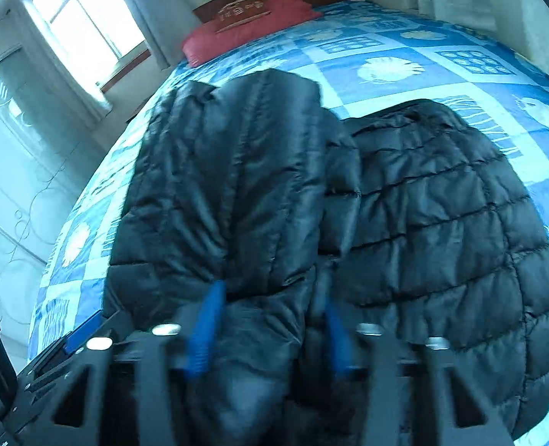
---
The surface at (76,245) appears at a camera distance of 15.5 inches.
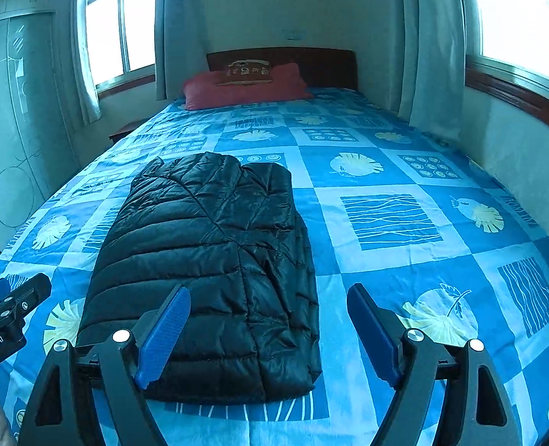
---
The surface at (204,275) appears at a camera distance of 7.5 inches.
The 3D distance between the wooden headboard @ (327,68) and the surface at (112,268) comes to 74.5 inches.
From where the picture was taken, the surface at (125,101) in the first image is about 65.7 inches away.
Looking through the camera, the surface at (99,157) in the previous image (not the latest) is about 81.2 inches away.
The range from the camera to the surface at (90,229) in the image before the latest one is 15.7 inches.
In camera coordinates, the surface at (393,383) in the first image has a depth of 1.9 inches.
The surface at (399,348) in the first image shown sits 2.5 inches from the camera.
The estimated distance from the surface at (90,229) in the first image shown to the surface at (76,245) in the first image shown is 2.4 inches.
